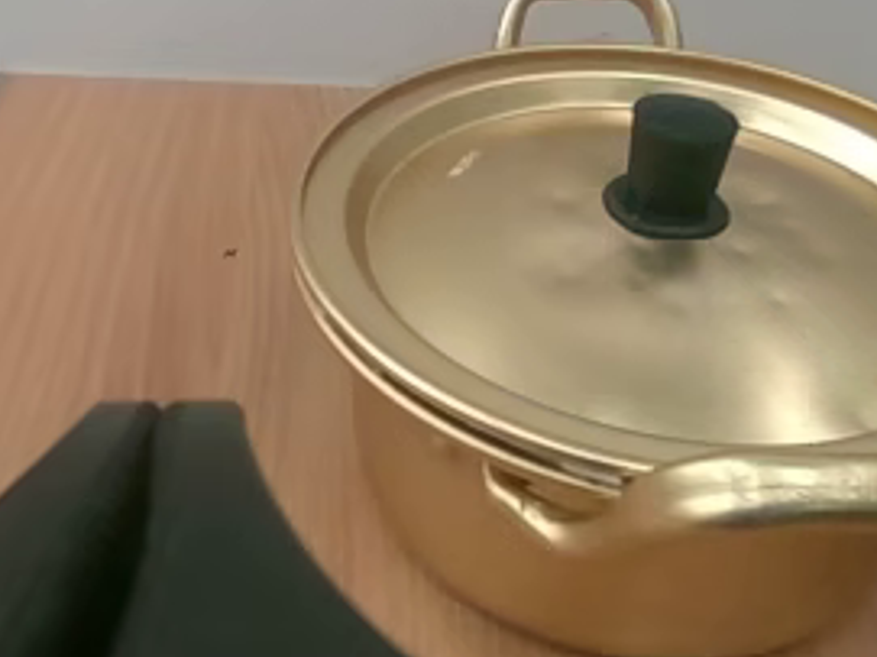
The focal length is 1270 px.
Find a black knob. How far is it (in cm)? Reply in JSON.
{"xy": [671, 166], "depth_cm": 27.1}
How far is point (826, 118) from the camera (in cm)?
32.8
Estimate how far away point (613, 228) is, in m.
0.28
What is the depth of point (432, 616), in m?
0.28
